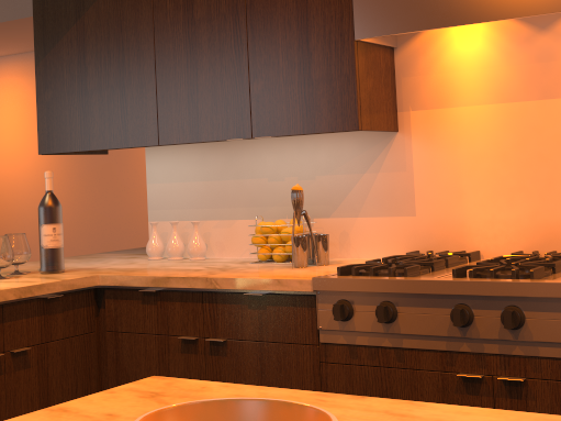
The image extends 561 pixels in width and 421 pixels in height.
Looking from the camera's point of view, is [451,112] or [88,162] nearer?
[451,112]

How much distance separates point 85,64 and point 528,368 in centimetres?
218

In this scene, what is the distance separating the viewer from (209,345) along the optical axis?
10.6 feet

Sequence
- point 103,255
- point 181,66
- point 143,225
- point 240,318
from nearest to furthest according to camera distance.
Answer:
point 240,318 < point 181,66 < point 103,255 < point 143,225

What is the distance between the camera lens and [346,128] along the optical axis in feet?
10.8

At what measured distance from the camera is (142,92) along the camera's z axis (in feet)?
12.4

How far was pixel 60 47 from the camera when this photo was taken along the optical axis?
3.99 meters

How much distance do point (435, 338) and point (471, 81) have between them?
1.01m

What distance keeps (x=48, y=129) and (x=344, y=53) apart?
4.68ft

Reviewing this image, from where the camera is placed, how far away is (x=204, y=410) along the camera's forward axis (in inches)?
28.5

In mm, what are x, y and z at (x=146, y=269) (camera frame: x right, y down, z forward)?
(-490, 216, 3560)

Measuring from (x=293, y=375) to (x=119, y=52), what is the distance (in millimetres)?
1529

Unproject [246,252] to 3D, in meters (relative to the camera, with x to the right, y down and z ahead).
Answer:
(-0.14, 0.17, 3.92)

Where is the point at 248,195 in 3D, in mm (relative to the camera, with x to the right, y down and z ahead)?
(-128, -62, 3897)

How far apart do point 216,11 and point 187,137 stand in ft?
1.60

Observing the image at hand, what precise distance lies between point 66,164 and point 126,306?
6077 millimetres

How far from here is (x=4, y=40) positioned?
8.61 m

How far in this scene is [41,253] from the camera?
141 inches

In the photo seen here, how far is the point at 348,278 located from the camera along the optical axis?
2.91 metres

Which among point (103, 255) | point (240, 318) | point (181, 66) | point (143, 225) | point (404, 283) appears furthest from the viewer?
point (143, 225)

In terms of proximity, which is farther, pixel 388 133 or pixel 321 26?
pixel 388 133

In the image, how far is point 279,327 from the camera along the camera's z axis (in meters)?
3.08

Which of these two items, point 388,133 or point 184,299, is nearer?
point 184,299
